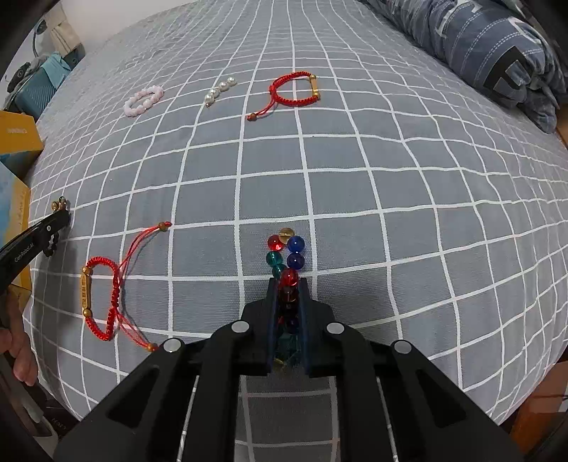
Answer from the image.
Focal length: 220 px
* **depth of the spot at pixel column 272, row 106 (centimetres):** 18.6
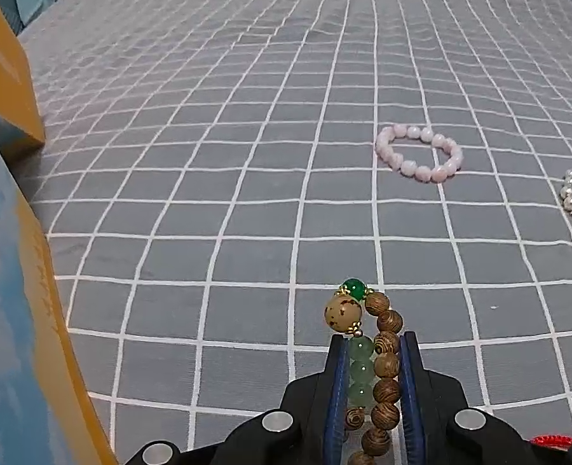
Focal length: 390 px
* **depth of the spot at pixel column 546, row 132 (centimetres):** 32.7
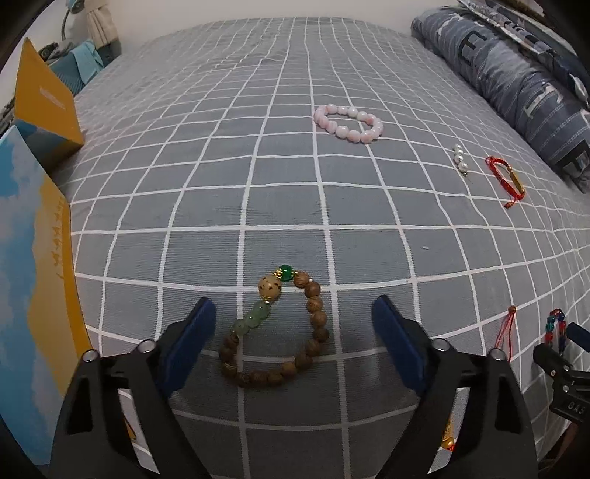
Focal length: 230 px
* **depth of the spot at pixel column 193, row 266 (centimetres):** 12.2
